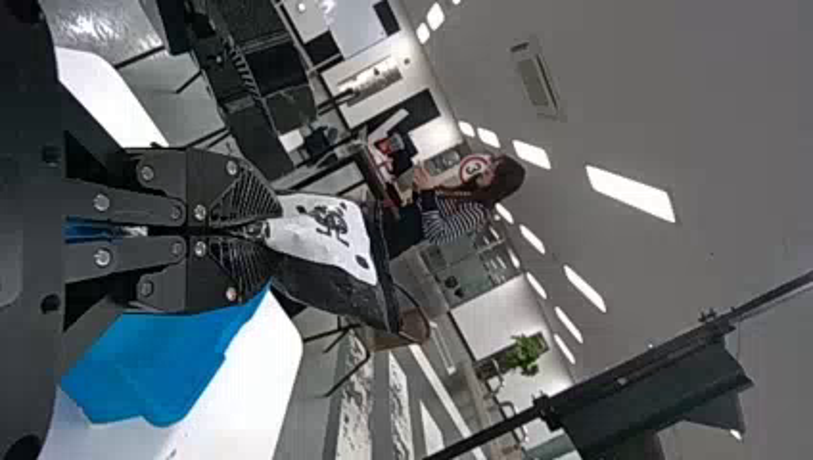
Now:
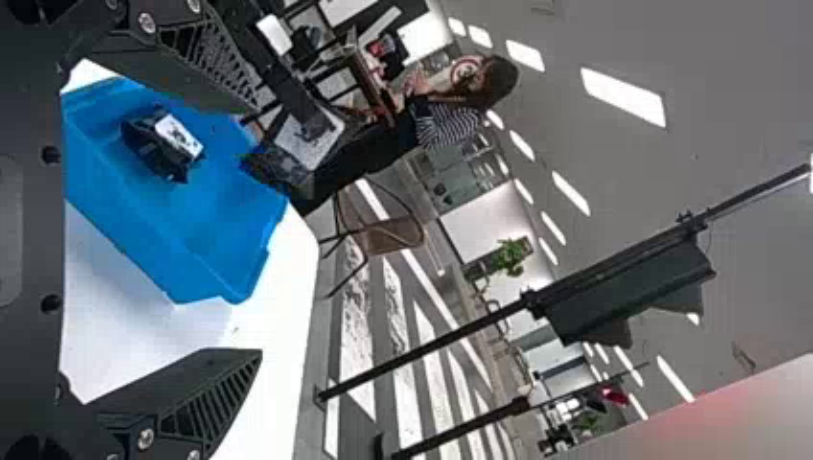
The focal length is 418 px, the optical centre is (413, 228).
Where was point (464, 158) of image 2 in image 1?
[476, 251]
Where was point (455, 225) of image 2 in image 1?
[467, 319]
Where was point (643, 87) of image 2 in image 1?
[649, 184]
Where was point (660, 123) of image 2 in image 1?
[670, 219]
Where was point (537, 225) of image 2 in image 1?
[552, 320]
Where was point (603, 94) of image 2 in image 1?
[609, 191]
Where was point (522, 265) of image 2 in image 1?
[537, 363]
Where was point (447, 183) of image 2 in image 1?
[459, 275]
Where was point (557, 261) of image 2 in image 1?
[574, 360]
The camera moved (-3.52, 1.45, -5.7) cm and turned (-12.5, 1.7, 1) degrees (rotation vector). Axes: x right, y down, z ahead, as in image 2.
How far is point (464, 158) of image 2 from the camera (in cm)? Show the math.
Same point in image 1: (476, 251)
Lens distortion: small
With the camera's turn undone = (476, 251) rotated by (12.5, -1.7, -1) degrees = (464, 158)
Shift in x = 464 - 464 = 0 px, too small to triangulate
Depth by eye ≈ 640.0 cm
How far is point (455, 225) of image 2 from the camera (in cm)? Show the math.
Same point in image 1: (467, 319)
Lens distortion: small
With the camera's turn undone = (467, 319) rotated by (12.5, -1.7, -1) degrees = (454, 225)
Shift in x = 454 - 455 = -1 px, too small to triangulate
Depth by eye ≈ 651.8 cm
